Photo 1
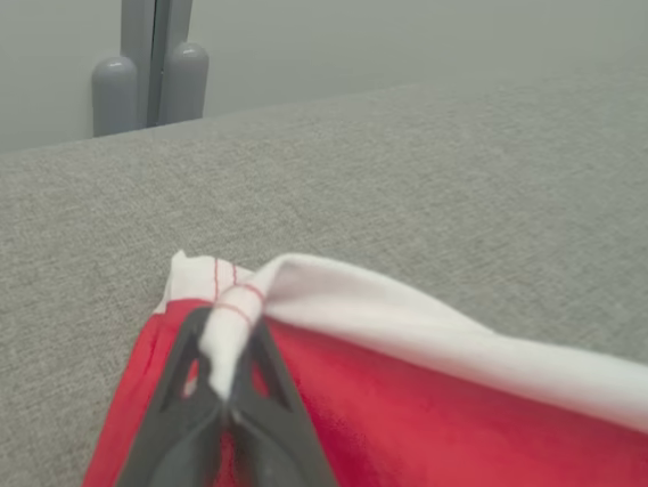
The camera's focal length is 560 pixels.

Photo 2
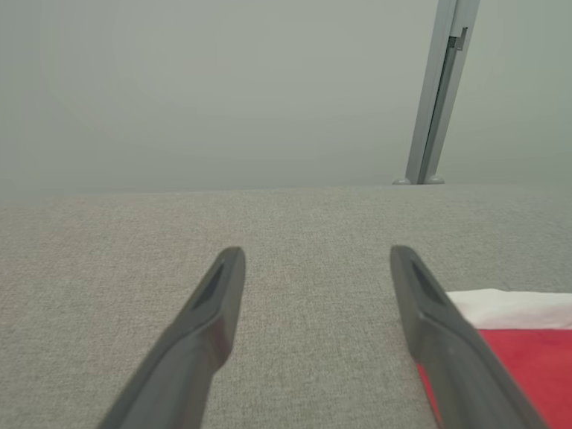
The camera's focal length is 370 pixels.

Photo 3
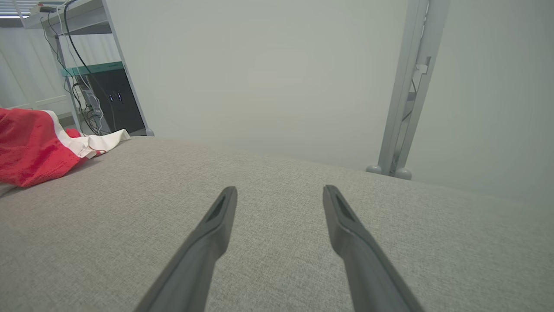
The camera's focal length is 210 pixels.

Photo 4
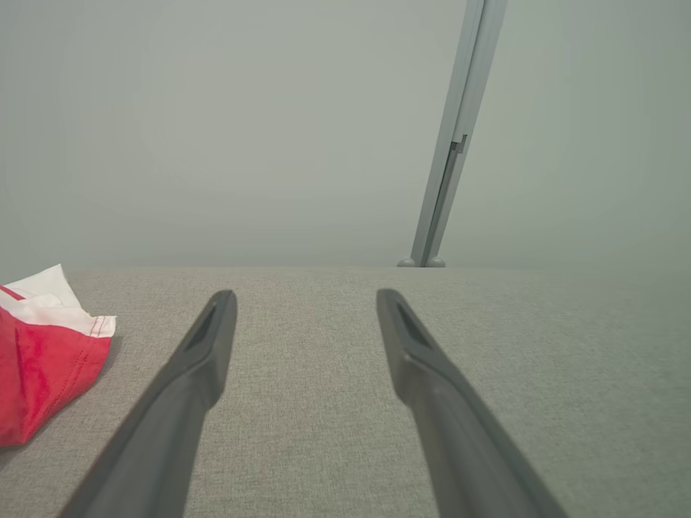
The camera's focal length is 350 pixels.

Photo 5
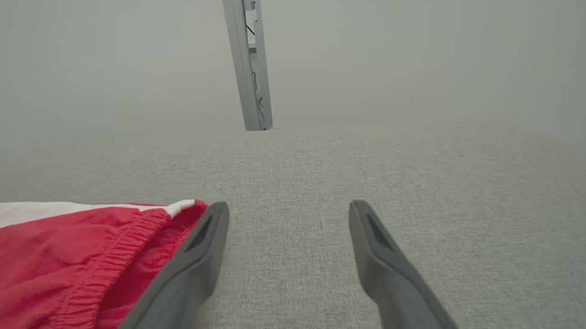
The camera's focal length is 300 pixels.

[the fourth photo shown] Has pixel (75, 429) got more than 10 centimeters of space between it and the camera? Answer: yes
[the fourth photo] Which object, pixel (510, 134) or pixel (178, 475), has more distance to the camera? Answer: pixel (510, 134)
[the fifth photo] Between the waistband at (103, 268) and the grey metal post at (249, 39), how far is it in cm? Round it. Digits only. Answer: 57
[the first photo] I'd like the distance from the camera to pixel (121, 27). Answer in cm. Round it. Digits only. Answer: 45
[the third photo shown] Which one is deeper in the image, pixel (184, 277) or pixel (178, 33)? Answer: pixel (178, 33)
